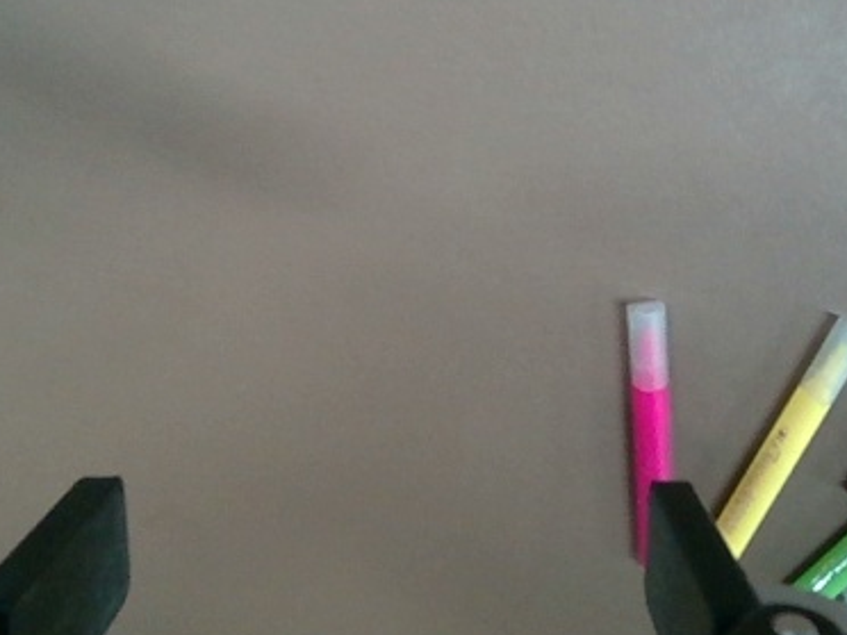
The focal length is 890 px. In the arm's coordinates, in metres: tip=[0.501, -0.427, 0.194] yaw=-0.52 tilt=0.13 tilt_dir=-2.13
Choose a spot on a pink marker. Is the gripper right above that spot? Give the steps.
Pink marker: pixel (647, 317)
Going straight down, the gripper lands at: (420, 251)
Offset right in the image ≈ 0.093 m
Offset up in the image ≈ -0.029 m
Image right, in the arm's axes = (cos(yaw), sin(yaw)) = (cos(-0.52), sin(-0.52)) = (0.868, -0.497)
Image up, in the arm's axes = (-sin(yaw), cos(yaw)) = (0.497, 0.868)
Move = offset right × image right + offset up × image up = 0.093 × (0.868, -0.497) + (-0.029) × (0.497, 0.868) = (0.066, -0.071) m
New position = tip + move = (0.501, -0.427) + (0.066, -0.071) = (0.567, -0.498) m
Length of the move = √(0.066² + (-0.071)²) = 0.097 m
Lined up (within 0.02 m)? 0.097 ≥ 0.02, so no
